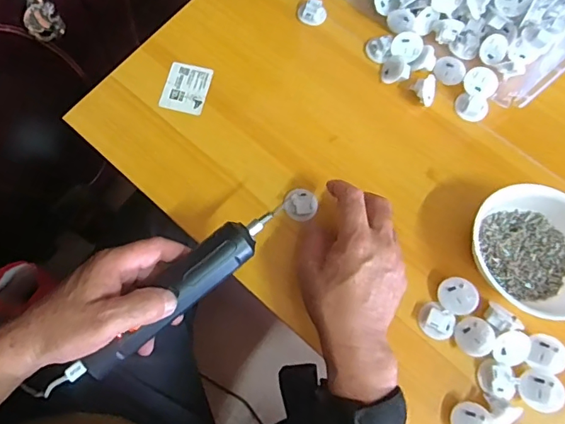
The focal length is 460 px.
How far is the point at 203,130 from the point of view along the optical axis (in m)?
0.496

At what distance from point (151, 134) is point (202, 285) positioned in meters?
0.195

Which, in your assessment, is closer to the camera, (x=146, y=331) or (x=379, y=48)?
(x=146, y=331)

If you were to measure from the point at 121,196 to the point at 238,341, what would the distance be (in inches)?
14.06

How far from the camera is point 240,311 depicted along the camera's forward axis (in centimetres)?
91.9

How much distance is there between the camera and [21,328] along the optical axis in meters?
0.329

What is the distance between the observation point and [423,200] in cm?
50.0

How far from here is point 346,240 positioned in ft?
1.324

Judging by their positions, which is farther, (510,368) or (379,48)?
(379,48)

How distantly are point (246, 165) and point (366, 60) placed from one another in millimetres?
185

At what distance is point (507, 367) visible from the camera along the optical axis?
460 mm

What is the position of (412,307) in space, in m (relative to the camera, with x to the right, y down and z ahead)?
(0.120, 0.089, 0.477)

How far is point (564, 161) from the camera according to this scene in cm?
55.2

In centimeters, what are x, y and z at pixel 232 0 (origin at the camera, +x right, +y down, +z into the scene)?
(-6.1, -25.4, 53.3)

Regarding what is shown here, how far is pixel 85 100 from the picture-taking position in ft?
1.610

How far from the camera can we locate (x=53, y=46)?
1.753ft

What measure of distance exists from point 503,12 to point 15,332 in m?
0.551

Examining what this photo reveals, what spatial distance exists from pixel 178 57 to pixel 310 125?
171 mm

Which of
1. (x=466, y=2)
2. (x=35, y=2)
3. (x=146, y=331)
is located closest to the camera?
(x=146, y=331)

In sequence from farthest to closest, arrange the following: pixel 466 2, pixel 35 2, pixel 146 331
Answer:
1. pixel 466 2
2. pixel 35 2
3. pixel 146 331

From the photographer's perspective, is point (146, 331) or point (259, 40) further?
point (259, 40)

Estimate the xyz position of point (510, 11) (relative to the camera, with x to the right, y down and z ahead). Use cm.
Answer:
(23.8, -21.4, 50.5)

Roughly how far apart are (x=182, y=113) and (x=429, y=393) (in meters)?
0.365
